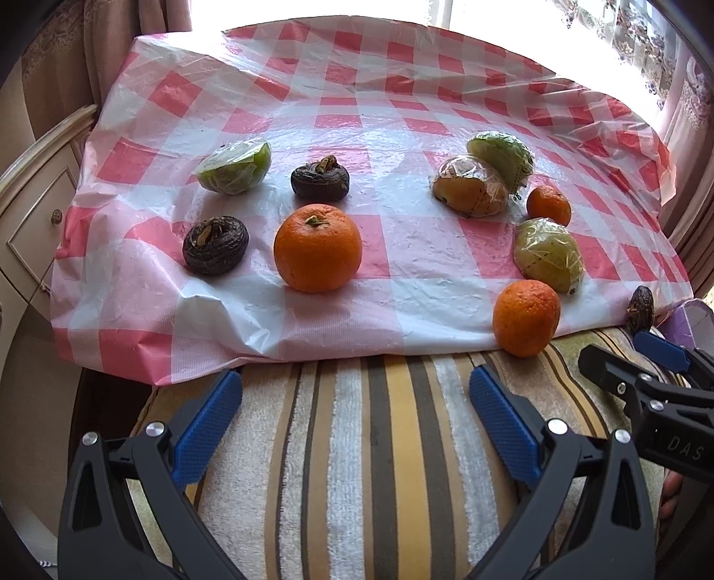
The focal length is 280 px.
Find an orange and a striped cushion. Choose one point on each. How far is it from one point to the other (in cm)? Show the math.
Orange: pixel (318, 242), depth: about 11.8 cm
Striped cushion: pixel (355, 468), depth: about 8.7 cm
Gap in the image plane: about 8.8 cm
Depth gap = 11.8 - 8.7 = 3.1 cm
Straight-line distance = sqrt(gap in the image plane^2 + depth gap^2) = sqrt(8.8^2 + 3.1^2) = 9.3 cm
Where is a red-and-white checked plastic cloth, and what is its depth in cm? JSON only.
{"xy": [392, 97], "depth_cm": 39.0}
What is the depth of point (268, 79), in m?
0.308
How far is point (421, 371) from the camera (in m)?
0.118
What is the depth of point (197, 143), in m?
0.235
